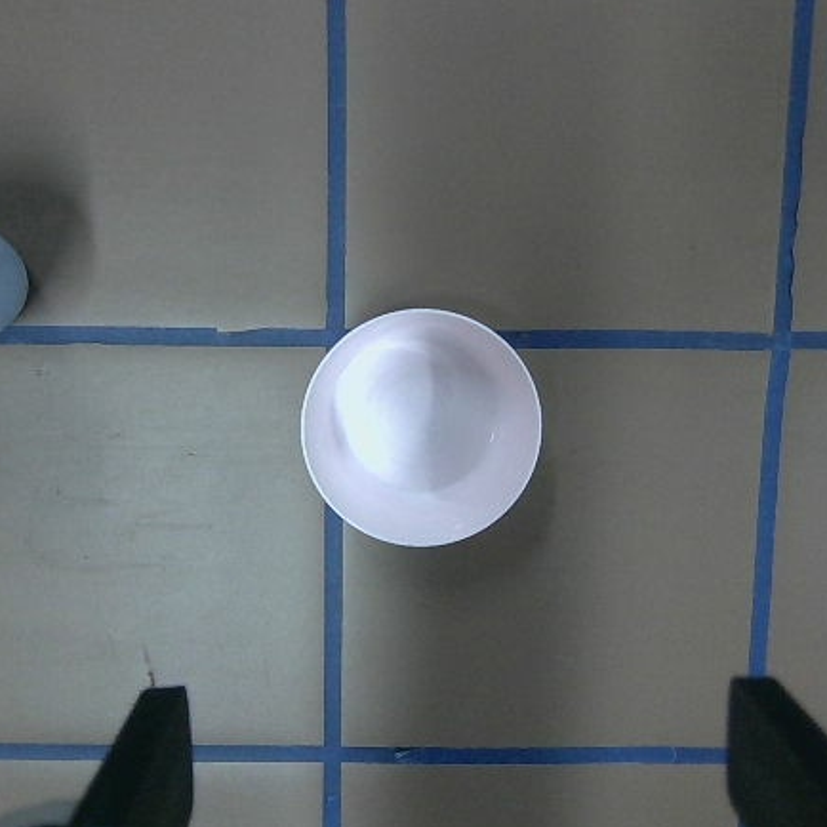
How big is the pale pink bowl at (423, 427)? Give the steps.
Actual span ≈ 12.0 cm
Opposite edges: (300, 428), (542, 428)
Apparent span = 542 - 300 = 242 px
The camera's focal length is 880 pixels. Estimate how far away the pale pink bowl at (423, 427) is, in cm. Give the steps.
Distance from the camera = focal length · actual span / apparent span = 880 · 12.0 / 242 = 43.6 cm
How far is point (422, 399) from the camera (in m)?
0.471
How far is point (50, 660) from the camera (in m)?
0.494
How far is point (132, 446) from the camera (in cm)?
47.9
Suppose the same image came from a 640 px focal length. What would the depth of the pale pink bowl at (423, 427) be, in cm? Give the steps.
Distance from the camera = focal length · actual span / apparent span = 640 · 12.0 / 242 = 31.7 cm
